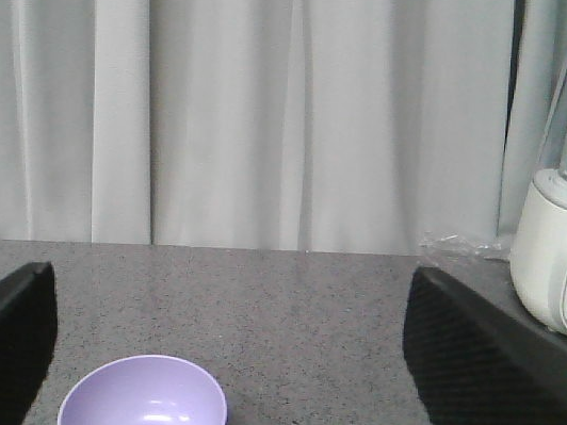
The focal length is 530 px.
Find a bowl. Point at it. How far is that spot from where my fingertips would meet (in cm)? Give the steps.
Where the fingertips would meet: at (236, 302), depth ≈ 12.0 cm
Bowl: at (141, 398), depth ≈ 48.6 cm
Ahead = object depth − fingertip depth = 48.6 − 12.0 = 36.6 cm
Right of the fingertips ≈ -8.7 cm
Down from the fingertips ≈ 17.9 cm
Distance = √(ahead² + right² + down²) = √(36.6² + (-8.7)² + 17.9²) = 41.7 cm
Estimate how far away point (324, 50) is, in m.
0.777
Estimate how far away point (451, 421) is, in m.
0.101
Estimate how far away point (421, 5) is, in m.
0.761
